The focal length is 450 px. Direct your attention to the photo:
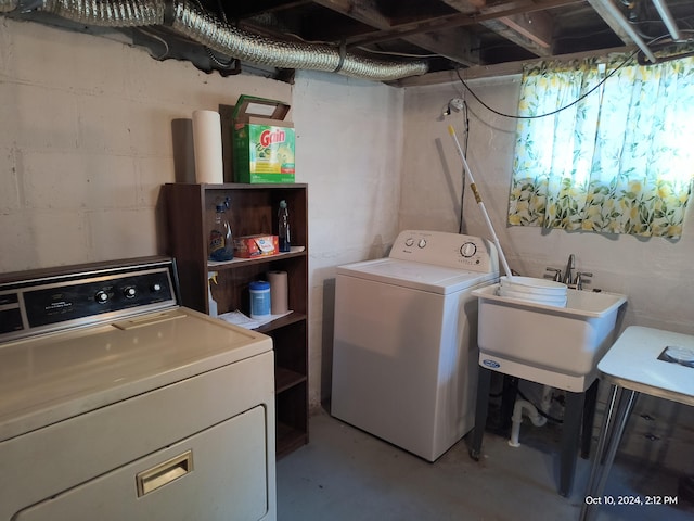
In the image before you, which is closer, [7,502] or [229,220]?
[7,502]

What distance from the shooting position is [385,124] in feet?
9.38

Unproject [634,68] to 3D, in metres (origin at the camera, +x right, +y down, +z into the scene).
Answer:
(1.30, -0.87, 2.05)

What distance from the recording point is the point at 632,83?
81.4 inches

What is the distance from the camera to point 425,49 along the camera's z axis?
2299 mm

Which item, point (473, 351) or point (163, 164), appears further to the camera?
point (473, 351)

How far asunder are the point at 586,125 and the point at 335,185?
132 cm

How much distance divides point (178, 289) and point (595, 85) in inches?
83.3

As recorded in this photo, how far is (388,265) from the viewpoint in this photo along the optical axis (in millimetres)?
2555

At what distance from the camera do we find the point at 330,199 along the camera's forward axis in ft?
8.51

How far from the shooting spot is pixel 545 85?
7.55ft

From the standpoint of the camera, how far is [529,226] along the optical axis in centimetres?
249

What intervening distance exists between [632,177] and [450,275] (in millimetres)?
950

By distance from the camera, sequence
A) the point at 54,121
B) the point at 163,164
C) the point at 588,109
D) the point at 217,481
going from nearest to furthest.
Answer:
the point at 217,481
the point at 54,121
the point at 163,164
the point at 588,109

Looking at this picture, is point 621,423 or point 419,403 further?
point 419,403

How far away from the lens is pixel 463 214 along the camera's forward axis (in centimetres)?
276

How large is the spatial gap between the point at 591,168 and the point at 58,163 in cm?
230

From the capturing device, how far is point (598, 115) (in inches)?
85.4

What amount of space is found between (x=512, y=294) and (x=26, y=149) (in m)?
1.95

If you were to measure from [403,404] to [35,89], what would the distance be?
1992 millimetres

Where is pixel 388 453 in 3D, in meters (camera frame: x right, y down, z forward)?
(0.21, 0.98, 2.30)

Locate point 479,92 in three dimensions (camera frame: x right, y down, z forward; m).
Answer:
(0.76, -0.96, 2.60)

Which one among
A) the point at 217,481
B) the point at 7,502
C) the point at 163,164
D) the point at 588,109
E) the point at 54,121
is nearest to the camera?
the point at 7,502
